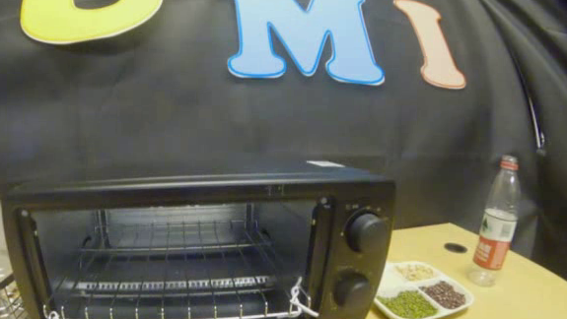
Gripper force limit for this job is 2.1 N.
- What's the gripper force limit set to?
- The gripper force limit is 2.1 N.
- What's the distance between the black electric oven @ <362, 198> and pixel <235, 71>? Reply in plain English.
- The distance is about 418 mm.
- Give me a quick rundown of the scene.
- A black toaster oven with wire racks inside sits in front of a dark backdrop decorated with big colourful letters. To its right, on a light yellow tabletop, are a white divided dish holding small beans or grains and a plastic bottle with a red cap.
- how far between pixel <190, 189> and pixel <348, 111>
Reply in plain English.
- I get 510 mm.
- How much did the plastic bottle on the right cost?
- I can't tell the bottle's price from a photo.
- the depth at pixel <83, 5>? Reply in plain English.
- Depth: 484 mm.
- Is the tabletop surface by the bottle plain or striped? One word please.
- Plain
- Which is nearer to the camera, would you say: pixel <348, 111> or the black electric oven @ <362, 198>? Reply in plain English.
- The nearer one is the black electric oven @ <362, 198>.
